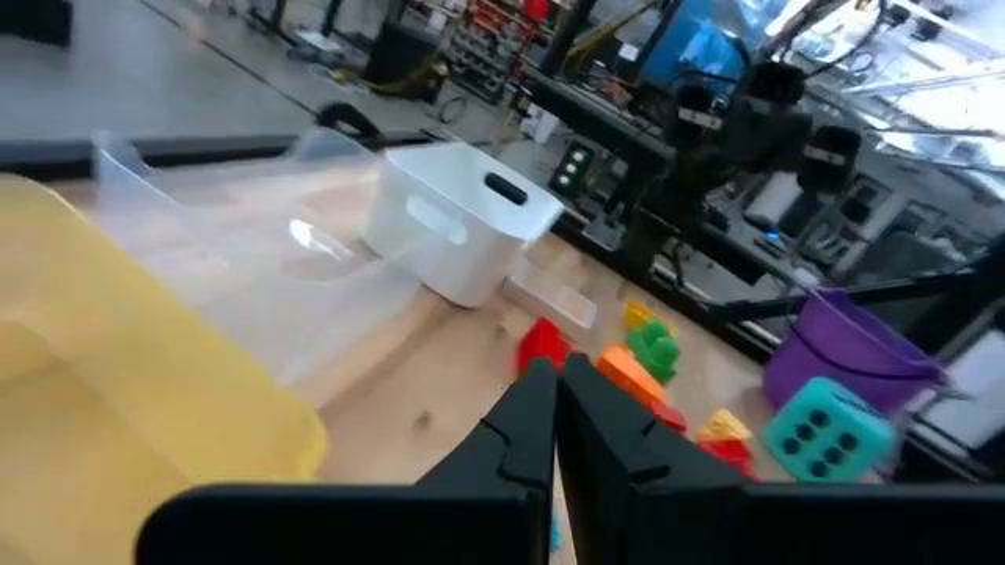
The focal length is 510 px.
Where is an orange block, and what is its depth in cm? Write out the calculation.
Location: (613, 361)
Edge pixels: (603, 351), (663, 397)
Apparent size = √((663 − 603)² + (397 − 351)²) = 76 px
True size ≈ 6.0 cm
Distance = focal length × true size ÷ apparent size = 510 × 6.0 ÷ 76 = 40.3 cm
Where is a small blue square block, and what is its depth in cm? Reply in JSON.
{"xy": [828, 437], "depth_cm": 46.3}
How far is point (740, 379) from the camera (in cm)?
62.9
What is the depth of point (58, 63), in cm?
240.7
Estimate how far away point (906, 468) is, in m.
0.687
